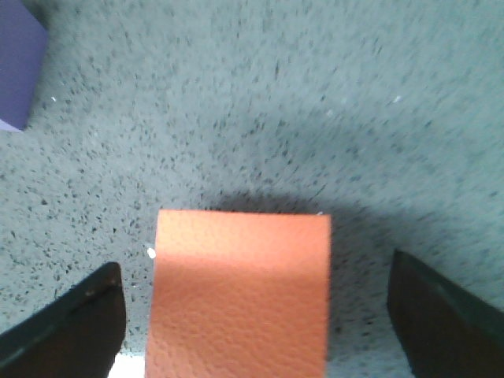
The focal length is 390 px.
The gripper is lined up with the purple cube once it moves 117 millimeters to the left and 69 millimeters up.
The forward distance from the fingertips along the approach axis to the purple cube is 110 millimeters.
